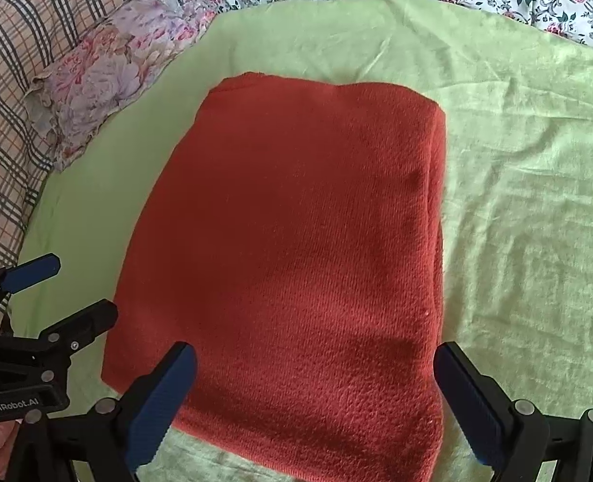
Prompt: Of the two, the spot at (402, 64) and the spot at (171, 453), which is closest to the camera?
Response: The spot at (171, 453)

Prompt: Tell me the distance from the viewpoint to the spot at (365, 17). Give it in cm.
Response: 29.2 cm

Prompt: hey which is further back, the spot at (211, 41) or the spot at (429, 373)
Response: The spot at (211, 41)

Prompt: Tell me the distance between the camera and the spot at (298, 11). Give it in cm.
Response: 34.7 cm

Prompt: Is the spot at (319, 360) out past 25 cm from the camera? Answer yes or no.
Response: No

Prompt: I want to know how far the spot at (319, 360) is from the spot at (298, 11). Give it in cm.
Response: 45.7 cm

